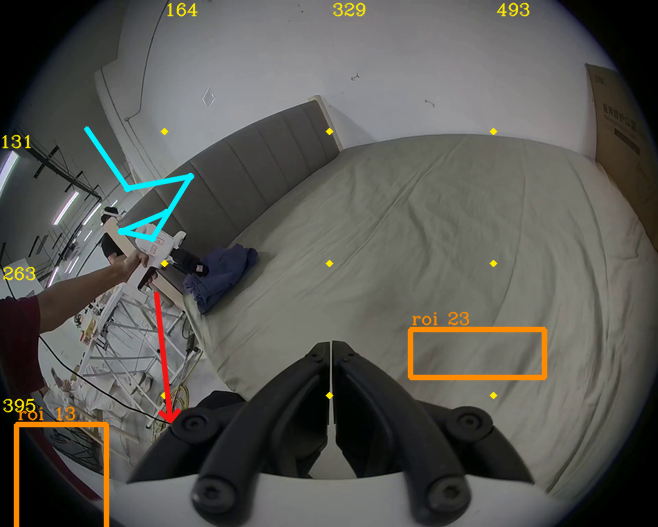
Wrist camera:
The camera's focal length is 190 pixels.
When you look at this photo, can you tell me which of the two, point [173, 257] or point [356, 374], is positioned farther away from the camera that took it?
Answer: Point [173, 257].
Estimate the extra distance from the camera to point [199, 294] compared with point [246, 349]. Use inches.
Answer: 4.5 in.
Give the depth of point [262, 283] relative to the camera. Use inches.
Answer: 15.5 in.
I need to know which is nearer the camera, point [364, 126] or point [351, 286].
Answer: Point [351, 286].
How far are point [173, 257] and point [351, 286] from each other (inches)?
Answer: 18.1 in.
